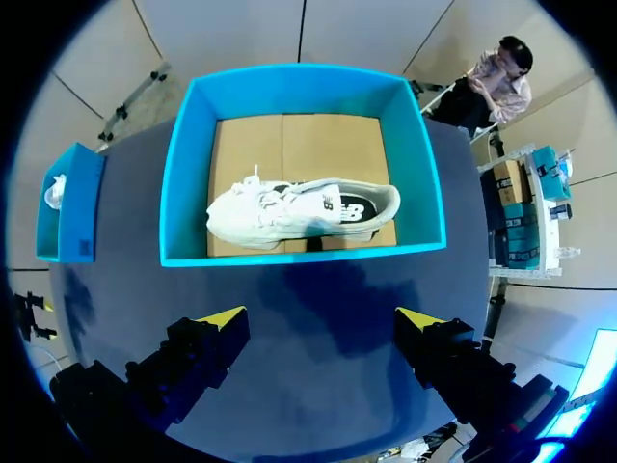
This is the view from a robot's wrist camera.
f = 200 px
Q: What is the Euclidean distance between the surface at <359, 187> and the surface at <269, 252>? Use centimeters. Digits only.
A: 18.3
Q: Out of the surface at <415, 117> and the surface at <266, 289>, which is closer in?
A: surface at <415, 117>
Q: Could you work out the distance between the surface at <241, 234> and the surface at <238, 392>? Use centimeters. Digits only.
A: 34.2
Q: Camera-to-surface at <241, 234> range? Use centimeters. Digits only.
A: 27.0
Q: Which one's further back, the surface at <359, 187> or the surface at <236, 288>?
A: surface at <236, 288>
